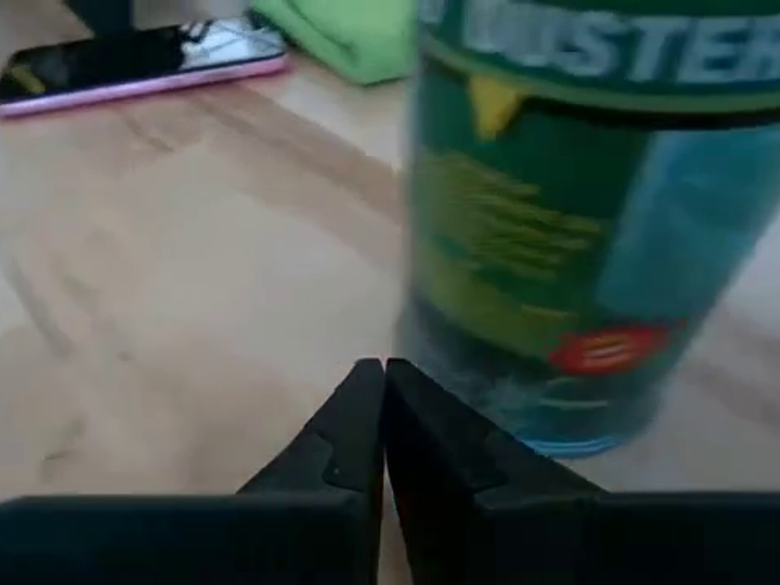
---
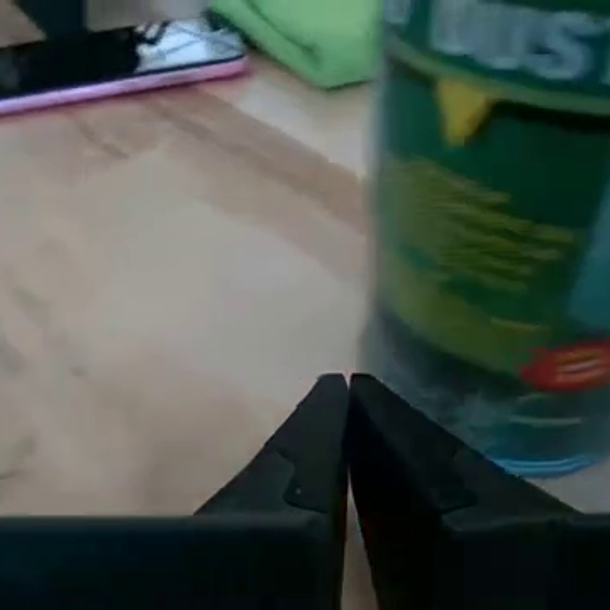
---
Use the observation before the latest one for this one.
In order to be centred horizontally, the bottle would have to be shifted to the left.
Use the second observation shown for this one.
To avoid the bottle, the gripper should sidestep left.
